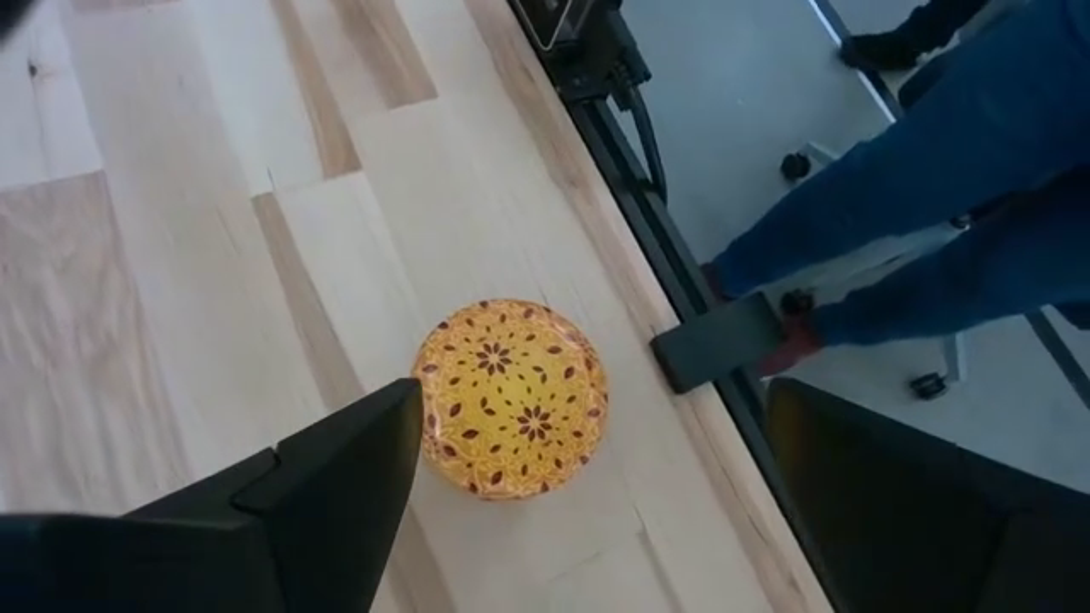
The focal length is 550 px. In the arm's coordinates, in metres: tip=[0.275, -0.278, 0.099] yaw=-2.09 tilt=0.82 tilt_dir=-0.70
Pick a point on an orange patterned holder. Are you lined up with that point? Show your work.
Orange patterned holder: pixel (510, 397)
Where the gripper would land if lowered vertically: (545, 467)
Offset right in the picture ≈ -0.012 m
Offset up in the picture ≈ 0.019 m
Picture right, in the arm's axes = (cos(yaw), sin(yaw)) = (cos(-2.09), sin(-2.09)) = (-0.496, -0.868)
Picture up, in the arm's axes = (-sin(yaw), cos(yaw)) = (0.868, -0.496)
Move = offset right × picture right + offset up × picture up = -0.012 × (-0.496, -0.868) + 0.019 × (0.868, -0.496) = (0.022, 0.001) m
New position = tip + move = (0.275, -0.278) + (0.022, 0.001) = (0.297, -0.277) m
Length of the move = √(0.022² + 0.001²) = 0.022 m
Lined up (within 0.02 m)? 0.022 ≥ 0.02, so no
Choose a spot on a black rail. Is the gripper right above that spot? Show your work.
Black rail: pixel (683, 292)
Where the gripper would land if lowered vertically: (545, 467)
Offset right in the picture ≈ 0.069 m
Offset up in the picture ≈ 0.085 m
Picture right, in the arm's axes = (cos(yaw), sin(yaw)) = (cos(-2.09), sin(-2.09)) = (-0.496, -0.868)
Picture up, in the arm's axes = (-sin(yaw), cos(yaw)) = (0.868, -0.496)
Move = offset right × picture right + offset up × picture up = 0.069 × (-0.496, -0.868) + 0.085 × (0.868, -0.496) = (0.040, -0.102) m
New position = tip + move = (0.275, -0.278) + (0.040, -0.102) = (0.315, -0.380) m
Length of the move = √(0.040² + (-0.102)²) = 0.110 m
Lined up (within 0.02 m)? 0.110 ≥ 0.02, so no
